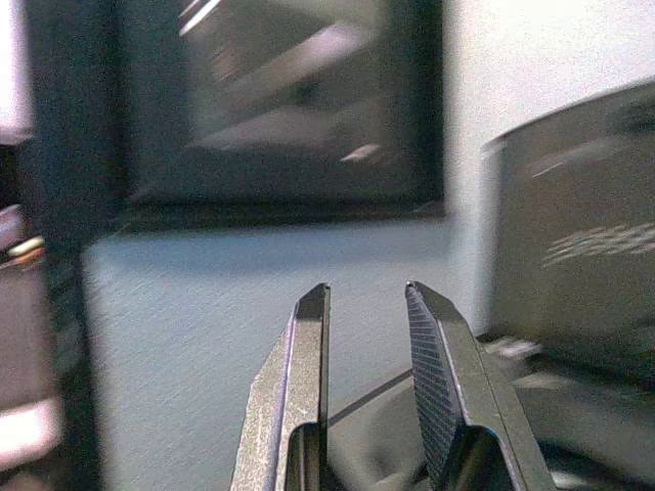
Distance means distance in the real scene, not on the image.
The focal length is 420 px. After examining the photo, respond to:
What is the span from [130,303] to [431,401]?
418 mm

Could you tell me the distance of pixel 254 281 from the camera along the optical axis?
0.538 meters

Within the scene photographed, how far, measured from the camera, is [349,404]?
17.26 inches

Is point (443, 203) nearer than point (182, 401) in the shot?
No

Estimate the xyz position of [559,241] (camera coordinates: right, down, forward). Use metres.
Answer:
(0.271, 0.001, 0.484)

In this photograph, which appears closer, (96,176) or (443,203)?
(96,176)

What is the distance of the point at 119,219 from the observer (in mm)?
428

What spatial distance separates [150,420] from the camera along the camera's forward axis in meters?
0.447

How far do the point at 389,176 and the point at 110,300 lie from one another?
0.530 m

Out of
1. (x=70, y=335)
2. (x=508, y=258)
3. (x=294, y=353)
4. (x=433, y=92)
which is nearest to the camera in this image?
(x=294, y=353)

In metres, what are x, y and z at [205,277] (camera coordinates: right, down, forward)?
(-0.145, 0.044, 0.490)

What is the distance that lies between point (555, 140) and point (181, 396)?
20.91 inches

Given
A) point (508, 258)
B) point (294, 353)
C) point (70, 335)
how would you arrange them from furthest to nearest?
point (508, 258), point (70, 335), point (294, 353)

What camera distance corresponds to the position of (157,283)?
45.1 centimetres

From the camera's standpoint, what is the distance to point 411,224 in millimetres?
792

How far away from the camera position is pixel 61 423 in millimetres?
405

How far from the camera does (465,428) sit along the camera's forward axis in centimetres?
6.7

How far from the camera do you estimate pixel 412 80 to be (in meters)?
0.814

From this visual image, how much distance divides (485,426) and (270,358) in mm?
39

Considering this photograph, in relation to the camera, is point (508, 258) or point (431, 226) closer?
point (508, 258)

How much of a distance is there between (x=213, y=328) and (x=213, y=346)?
2.1cm

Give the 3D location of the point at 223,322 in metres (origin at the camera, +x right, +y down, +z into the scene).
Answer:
(-0.127, 0.100, 0.506)

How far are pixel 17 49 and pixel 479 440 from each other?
1.605 ft
